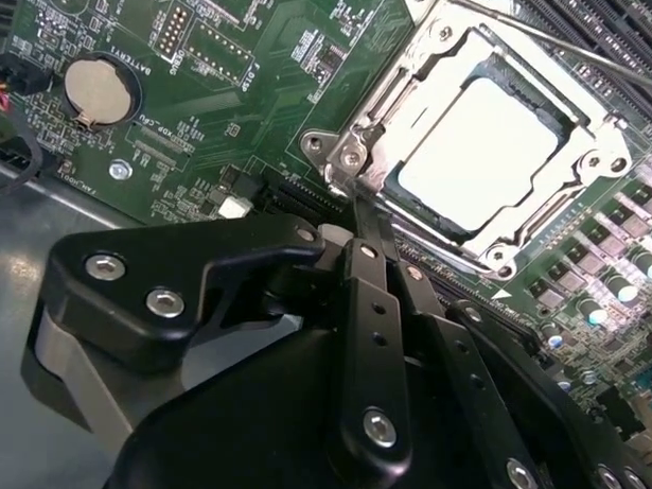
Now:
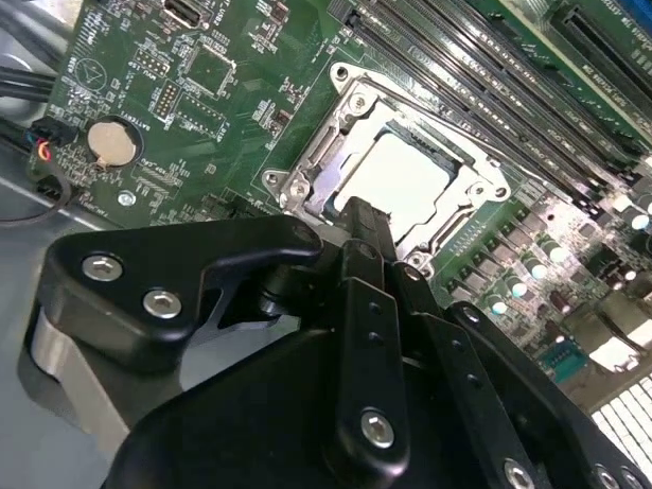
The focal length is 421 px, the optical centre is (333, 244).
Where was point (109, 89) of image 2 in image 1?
[94, 14]
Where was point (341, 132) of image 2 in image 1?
[416, 76]
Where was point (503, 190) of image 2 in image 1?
[621, 162]
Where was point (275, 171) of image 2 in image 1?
[319, 133]
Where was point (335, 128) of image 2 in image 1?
[408, 71]
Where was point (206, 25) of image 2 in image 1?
out of view
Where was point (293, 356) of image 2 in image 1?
on the gripper
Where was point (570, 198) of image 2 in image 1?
out of view
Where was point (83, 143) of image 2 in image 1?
[59, 93]
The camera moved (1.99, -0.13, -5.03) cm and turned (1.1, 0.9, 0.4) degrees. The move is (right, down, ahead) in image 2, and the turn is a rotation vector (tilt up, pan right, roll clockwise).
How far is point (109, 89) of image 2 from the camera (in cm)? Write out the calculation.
Match in image 1: (94, 14)
Lens distortion: small
With the camera's turn undone = (94, 14) rotated by (-1.1, -0.9, -0.4) degrees = (86, 24)
Disparity in y = 24 - 89 = -65 px
Pixels from centre = 24 - 244 = -220 px
Depth = (focal length · move down - pixels from centre · move ahead) / disparity = (421 · (-0.13) - (-220) · (-5.03)) / (-65) = (-54.73 - 1106.6) / (-65) = -1161.33 / (-65) = 17.9 cm
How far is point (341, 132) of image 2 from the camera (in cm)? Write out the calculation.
Match in image 1: (416, 76)
Lens distortion: small
With the camera's turn undone = (416, 76) rotated by (-1.1, -0.9, -0.4) degrees = (407, 85)
Disparity in x = 407 - 341 = 66 px
Pixels from centre = 407 - 333 = 74 px
Depth = (focal length · move right - pixels from centre · move ahead) / disparity = (421 · 1.99 - 74 · (-5.03)) / 66 = (837.79 - (-372.22)) / 66 = 1210.01 / 66 = 18.3 cm
